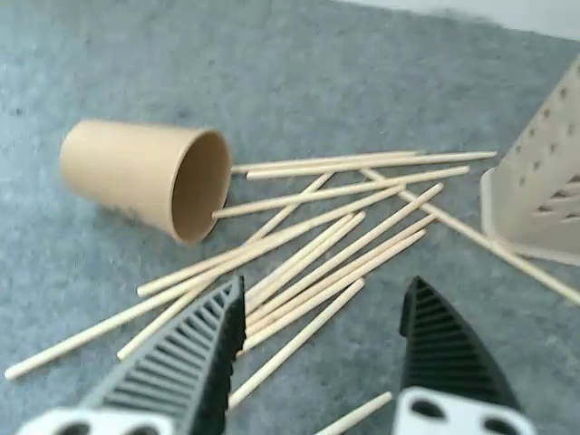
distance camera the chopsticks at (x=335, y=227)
about 25.1 cm

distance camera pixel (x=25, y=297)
about 23.7 cm

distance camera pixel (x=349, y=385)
about 21.5 cm

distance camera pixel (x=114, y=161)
about 21.6 cm

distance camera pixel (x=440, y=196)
about 26.4 cm

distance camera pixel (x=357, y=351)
about 22.2 cm

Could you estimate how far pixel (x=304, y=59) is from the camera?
about 31.5 cm

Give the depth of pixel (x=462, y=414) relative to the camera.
about 7.3 cm

